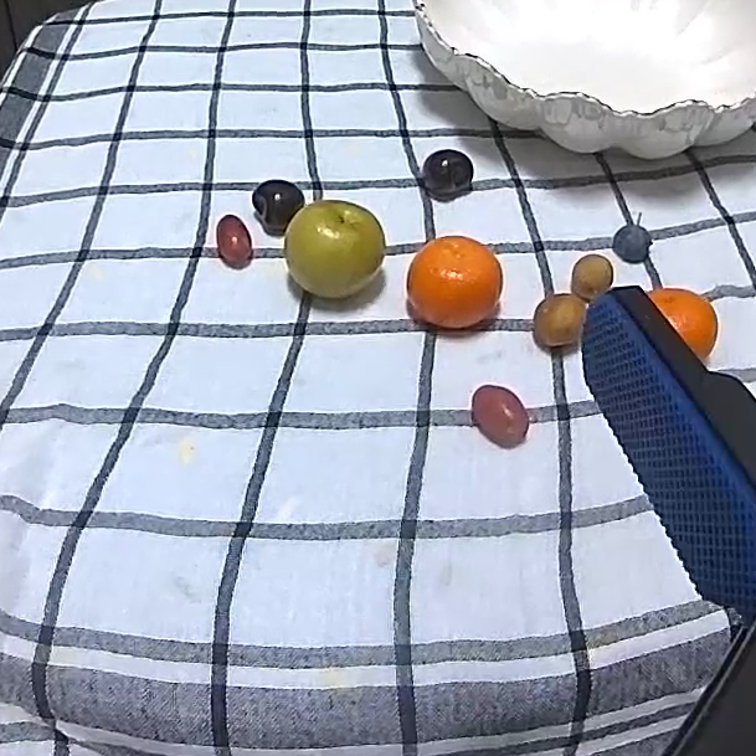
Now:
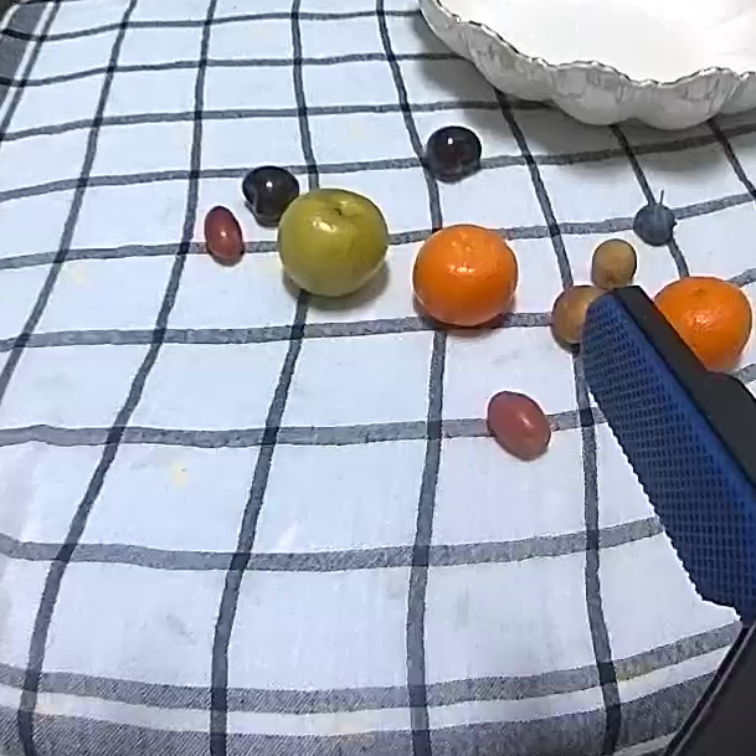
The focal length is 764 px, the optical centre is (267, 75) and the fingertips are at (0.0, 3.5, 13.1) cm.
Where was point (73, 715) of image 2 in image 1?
[84, 667]
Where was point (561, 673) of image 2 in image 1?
[536, 639]
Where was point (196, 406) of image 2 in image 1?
[205, 391]
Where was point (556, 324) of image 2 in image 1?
[537, 329]
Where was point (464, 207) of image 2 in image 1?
[456, 223]
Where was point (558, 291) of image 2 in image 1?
[539, 299]
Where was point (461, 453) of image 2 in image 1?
[446, 440]
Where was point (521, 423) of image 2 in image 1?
[503, 413]
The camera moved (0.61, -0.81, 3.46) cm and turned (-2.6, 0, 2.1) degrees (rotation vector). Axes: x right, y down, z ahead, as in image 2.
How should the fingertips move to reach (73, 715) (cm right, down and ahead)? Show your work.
Match in image 1: (84, 667)
Lens distortion: too large to triangulate
Depth ≈ 17.7 cm
Right of the camera ≈ -6.3 cm
Down from the camera ≈ 20.8 cm
From the fingertips = (right, down, depth) - fingertips = (-6.3, 20.8, 17.7) - (0.0, 3.5, 13.1) = (-6.3, 17.3, 4.6) cm
Would the fingertips close on that exact spot? no
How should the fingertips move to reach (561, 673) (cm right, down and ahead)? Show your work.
Match in image 1: (536, 639)
Lens distortion: too large to triangulate
Depth ≈ 17.7 cm
Right of the camera ≈ 9.5 cm
Down from the camera ≈ 19.4 cm
From the fingertips = (right, down, depth) - fingertips = (9.5, 19.4, 17.7) - (0.0, 3.5, 13.1) = (9.5, 15.9, 4.6) cm
Would the fingertips close on that exact spot? no
